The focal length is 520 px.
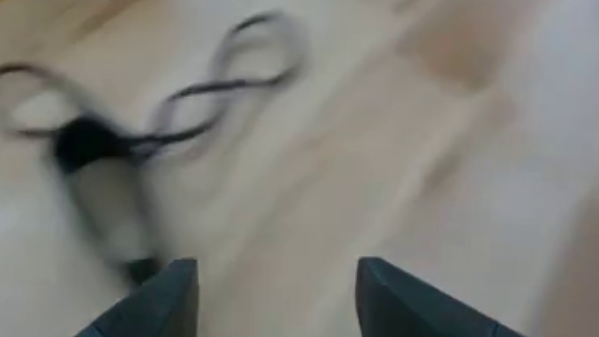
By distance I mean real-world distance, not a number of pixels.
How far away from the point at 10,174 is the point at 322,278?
10.2 cm

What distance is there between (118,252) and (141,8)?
0.402 feet

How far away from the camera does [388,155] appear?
0.18 m

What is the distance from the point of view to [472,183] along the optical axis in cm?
17.8

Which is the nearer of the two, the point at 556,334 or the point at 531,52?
the point at 556,334

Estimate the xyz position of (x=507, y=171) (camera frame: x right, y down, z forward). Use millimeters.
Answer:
(69, 1, 183)

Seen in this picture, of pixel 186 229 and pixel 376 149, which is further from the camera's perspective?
pixel 376 149

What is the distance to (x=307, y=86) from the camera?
196 mm

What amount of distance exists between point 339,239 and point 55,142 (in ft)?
0.28

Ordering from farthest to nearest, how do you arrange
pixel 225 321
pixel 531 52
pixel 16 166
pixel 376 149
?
pixel 531 52, pixel 376 149, pixel 16 166, pixel 225 321

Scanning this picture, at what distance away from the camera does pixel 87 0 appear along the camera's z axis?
211 mm

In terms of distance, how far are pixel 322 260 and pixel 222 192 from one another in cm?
3.7

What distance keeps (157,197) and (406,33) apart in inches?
4.93

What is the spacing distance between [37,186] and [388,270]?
0.369ft

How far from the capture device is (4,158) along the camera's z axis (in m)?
0.16

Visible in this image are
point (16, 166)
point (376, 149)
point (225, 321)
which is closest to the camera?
point (225, 321)

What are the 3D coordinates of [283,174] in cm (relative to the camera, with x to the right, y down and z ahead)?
(-0.6, 0.2, 17.0)

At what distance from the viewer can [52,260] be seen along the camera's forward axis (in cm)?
14.1

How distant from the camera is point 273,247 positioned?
153 millimetres

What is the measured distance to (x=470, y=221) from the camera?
0.552ft

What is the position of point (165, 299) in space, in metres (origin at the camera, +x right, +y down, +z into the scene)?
(-0.021, 0.021, 0.080)

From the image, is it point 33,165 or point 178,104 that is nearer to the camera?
point 33,165

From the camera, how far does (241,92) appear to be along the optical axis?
0.624ft
